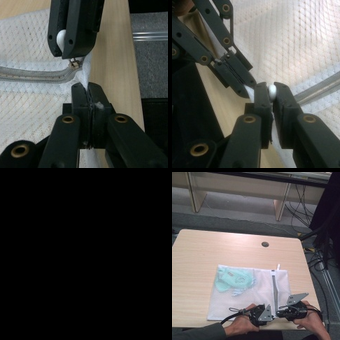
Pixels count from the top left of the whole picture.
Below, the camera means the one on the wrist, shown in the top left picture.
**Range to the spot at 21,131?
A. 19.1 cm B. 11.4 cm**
B.

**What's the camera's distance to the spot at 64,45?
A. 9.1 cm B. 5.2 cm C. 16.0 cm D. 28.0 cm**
A.

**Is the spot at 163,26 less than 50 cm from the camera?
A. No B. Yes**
A.

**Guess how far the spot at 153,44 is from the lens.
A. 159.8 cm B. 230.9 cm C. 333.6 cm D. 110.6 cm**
D.

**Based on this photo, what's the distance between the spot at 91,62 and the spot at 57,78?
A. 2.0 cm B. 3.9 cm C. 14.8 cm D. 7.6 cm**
B.

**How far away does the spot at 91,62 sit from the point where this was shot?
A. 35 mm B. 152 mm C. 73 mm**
B.

